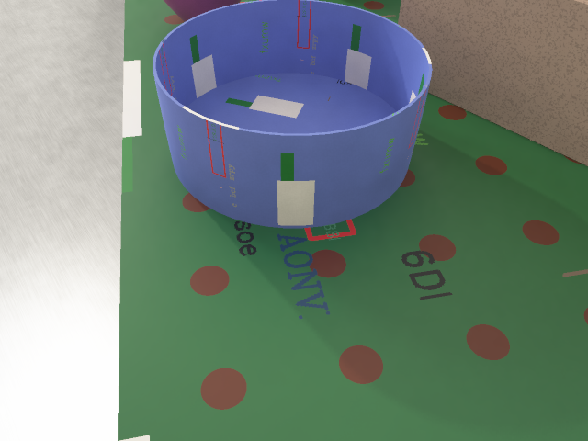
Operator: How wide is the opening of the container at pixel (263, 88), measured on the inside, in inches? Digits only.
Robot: 5
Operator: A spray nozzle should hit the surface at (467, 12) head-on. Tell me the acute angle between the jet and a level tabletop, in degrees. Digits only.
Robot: 0
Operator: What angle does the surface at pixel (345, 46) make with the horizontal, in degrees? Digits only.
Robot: 88
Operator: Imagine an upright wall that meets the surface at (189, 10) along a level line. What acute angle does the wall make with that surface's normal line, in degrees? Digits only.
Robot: 56
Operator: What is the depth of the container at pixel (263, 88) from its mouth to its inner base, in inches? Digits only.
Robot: 2
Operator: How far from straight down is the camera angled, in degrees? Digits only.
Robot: 46
